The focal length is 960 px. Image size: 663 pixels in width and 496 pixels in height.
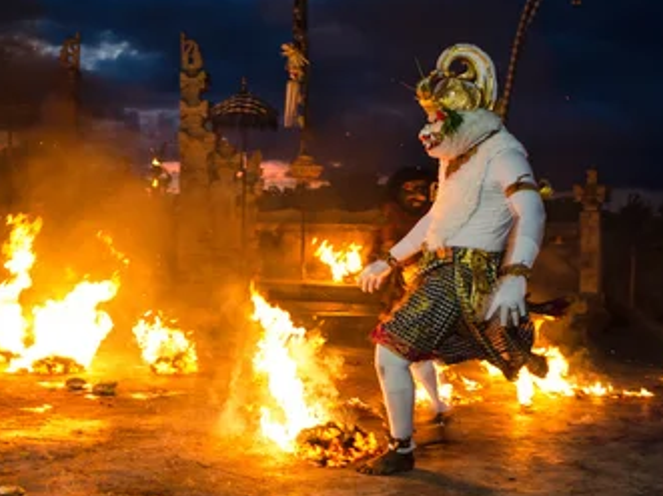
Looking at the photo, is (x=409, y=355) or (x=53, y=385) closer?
(x=409, y=355)

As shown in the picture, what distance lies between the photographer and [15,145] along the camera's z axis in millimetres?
23344

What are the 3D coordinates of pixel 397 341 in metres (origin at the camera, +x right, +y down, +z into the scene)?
(0.36, 0.52, 5.38)

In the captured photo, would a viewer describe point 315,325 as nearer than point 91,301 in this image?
No

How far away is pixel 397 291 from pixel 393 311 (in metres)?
3.15

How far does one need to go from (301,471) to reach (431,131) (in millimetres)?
2063

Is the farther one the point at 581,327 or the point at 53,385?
the point at 581,327

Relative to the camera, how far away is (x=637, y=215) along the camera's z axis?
22602 mm

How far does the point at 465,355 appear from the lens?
547 centimetres

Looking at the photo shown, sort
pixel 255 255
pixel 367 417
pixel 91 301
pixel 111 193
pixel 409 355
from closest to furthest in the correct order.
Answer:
pixel 409 355
pixel 367 417
pixel 91 301
pixel 255 255
pixel 111 193

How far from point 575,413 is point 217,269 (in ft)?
30.8

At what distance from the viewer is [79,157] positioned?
20037mm

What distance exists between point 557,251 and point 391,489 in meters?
10.1

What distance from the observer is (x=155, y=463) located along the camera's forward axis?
5353 mm

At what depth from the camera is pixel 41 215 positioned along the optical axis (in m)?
17.0

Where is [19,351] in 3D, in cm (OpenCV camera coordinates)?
(-308, 102, 929)

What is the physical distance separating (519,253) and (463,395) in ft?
10.9

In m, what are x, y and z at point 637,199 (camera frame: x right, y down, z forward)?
(7.10, -1.14, 23.10)

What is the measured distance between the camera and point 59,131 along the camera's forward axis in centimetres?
2043

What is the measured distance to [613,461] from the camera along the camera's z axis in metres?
5.78

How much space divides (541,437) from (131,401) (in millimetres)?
3054

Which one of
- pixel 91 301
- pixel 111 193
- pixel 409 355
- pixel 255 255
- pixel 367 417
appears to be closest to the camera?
pixel 409 355

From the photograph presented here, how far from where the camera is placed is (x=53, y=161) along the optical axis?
759 inches
